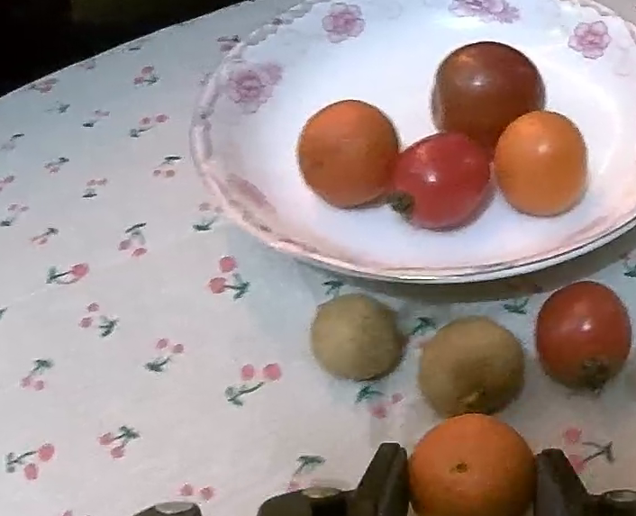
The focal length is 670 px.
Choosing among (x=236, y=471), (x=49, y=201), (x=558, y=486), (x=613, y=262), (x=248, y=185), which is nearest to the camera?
(x=558, y=486)

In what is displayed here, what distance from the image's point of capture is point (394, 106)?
0.877 ft

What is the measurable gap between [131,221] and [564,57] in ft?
0.622

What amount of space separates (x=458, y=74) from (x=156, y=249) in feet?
0.408

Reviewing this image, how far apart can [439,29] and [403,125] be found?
0.063 metres

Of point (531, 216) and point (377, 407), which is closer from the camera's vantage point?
point (377, 407)

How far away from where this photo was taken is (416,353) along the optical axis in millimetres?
198

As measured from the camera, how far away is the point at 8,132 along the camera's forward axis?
31.8cm

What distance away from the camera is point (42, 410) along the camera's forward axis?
8.09 inches

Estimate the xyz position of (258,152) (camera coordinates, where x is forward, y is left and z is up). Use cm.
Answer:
(24.7, 2.3, 3.9)

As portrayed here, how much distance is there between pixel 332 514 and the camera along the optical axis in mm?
107

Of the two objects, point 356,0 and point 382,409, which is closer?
point 382,409

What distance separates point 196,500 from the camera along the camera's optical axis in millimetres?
178

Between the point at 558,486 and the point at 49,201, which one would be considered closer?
the point at 558,486

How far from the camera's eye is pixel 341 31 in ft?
0.942

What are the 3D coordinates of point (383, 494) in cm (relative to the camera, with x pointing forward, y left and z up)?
(11.6, -1.1, -4.3)

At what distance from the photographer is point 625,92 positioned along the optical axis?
236 millimetres

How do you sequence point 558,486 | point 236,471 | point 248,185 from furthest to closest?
point 248,185 → point 236,471 → point 558,486

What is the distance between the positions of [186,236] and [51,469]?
0.097m

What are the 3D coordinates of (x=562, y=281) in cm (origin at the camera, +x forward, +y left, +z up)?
(20.3, -7.7, -0.7)

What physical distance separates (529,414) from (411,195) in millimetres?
76

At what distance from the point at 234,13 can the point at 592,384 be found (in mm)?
277

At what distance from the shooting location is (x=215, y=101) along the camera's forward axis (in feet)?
0.807
